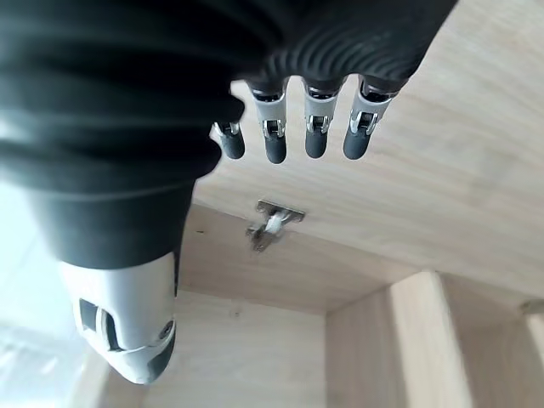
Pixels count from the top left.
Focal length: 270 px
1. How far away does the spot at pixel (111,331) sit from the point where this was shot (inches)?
Close to 2.6 inches.
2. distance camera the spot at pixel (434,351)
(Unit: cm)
Depth: 36.5 centimetres.
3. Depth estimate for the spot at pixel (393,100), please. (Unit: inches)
It's 9.5 inches away.
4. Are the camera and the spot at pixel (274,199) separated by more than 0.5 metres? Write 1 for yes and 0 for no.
0
